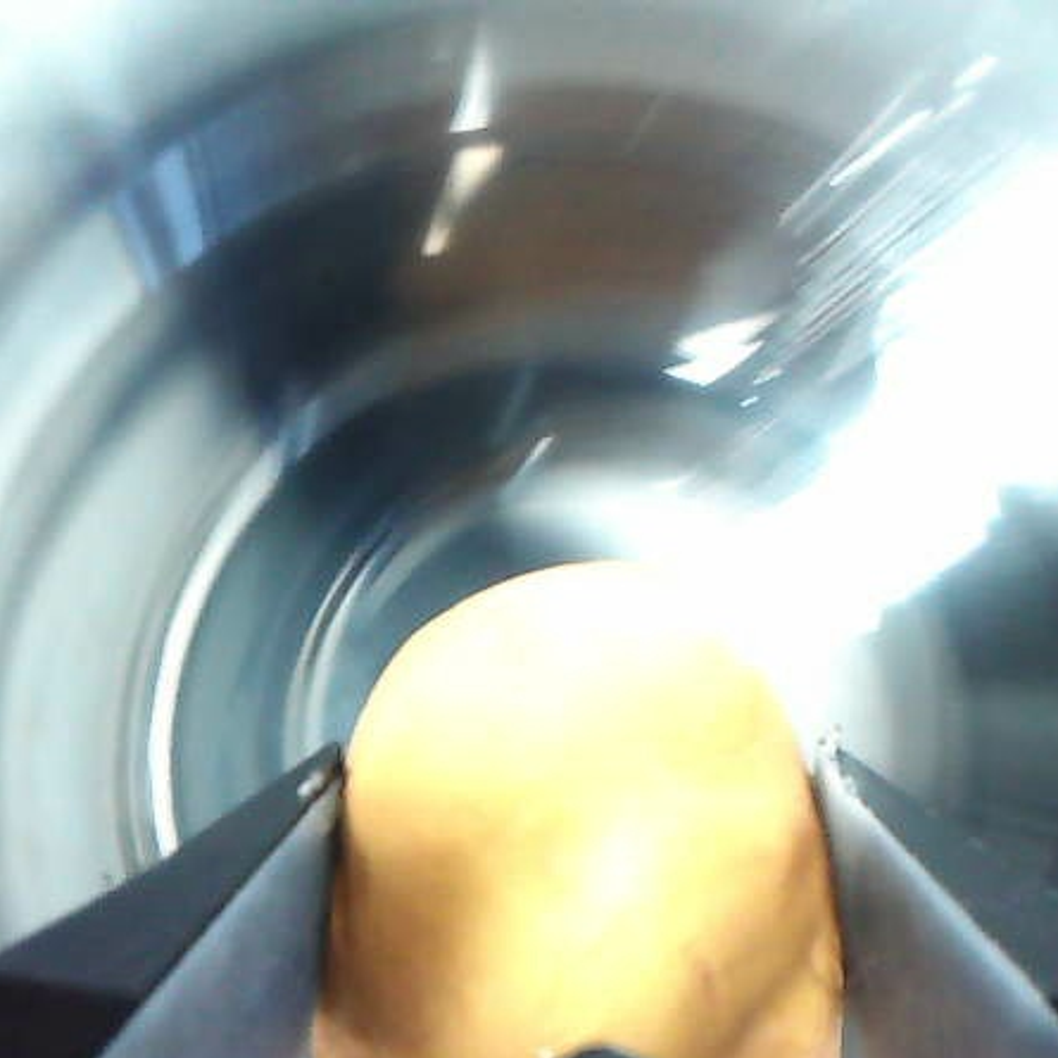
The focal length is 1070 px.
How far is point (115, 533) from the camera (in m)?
0.218
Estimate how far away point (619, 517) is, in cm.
27.5
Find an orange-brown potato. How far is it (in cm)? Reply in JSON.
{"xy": [588, 854], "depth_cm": 10.2}
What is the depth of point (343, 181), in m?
0.205
